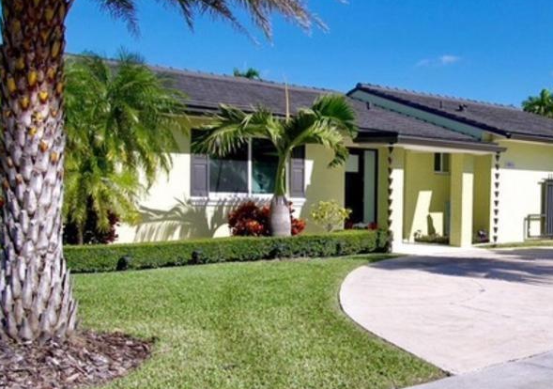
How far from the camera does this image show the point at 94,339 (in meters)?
6.71

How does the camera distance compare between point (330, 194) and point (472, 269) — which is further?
point (330, 194)

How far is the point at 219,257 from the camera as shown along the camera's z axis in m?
13.4

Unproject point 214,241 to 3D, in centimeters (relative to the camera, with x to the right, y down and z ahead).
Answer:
(-121, 94, 1346)

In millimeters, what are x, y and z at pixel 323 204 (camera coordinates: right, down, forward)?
(1108, 244, 16146)

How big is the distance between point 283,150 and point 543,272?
5797mm

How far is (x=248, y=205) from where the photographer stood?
605 inches

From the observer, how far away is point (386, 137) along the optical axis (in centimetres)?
1603

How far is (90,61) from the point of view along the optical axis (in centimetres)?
1288

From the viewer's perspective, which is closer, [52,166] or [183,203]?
[52,166]

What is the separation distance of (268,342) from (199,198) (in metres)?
8.44

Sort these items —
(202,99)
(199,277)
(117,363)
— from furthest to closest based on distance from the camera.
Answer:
(202,99) → (199,277) → (117,363)

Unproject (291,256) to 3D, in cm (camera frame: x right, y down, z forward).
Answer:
(32, 130, 1436)

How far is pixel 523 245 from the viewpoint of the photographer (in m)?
18.7

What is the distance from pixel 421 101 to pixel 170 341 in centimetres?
1746

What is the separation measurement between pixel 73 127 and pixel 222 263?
374 centimetres

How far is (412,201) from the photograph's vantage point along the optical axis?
19284mm

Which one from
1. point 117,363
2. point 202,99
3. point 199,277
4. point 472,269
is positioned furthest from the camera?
point 202,99

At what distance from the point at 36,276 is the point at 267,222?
905cm

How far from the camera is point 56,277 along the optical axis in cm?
643

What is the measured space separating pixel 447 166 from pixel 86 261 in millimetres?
11956

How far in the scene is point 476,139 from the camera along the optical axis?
753 inches
